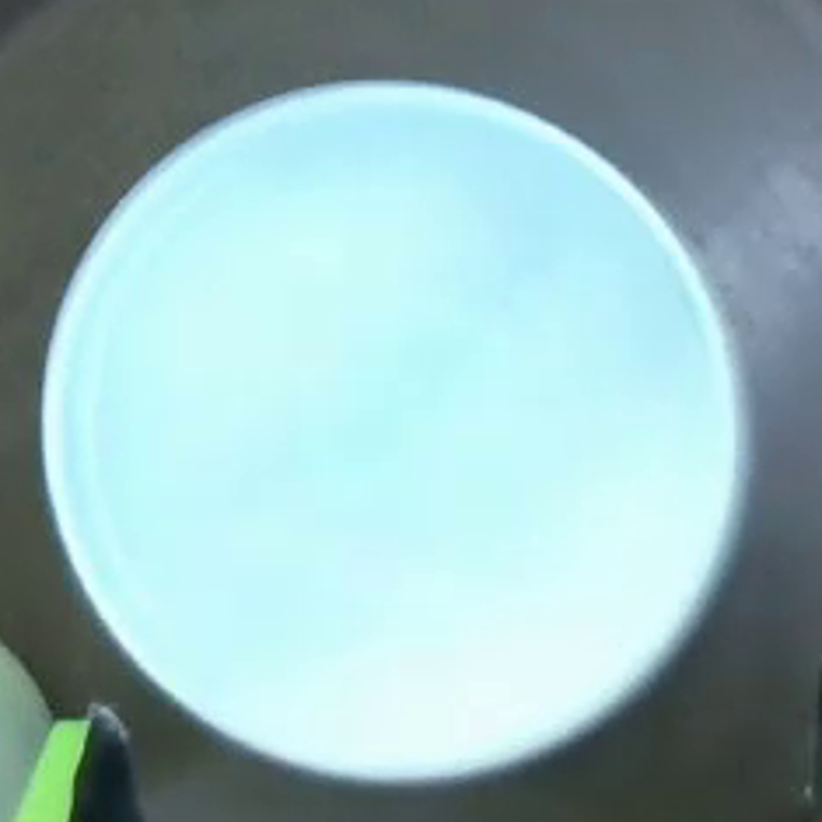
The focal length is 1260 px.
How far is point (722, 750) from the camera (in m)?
0.243
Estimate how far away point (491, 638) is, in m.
0.202
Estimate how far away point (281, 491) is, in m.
0.206
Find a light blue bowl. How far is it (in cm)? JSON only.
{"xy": [393, 428], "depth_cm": 20.5}
